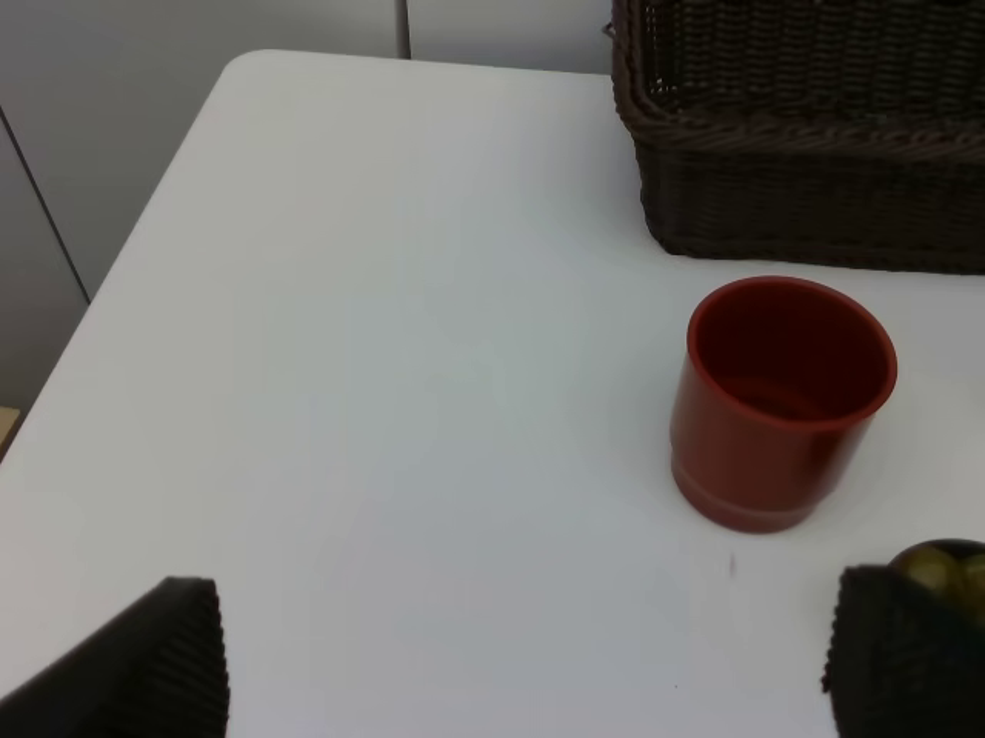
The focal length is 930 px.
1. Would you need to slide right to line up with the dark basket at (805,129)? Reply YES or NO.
YES
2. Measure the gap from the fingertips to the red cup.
13.0 inches
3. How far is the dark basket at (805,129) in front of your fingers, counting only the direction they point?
13.4 inches
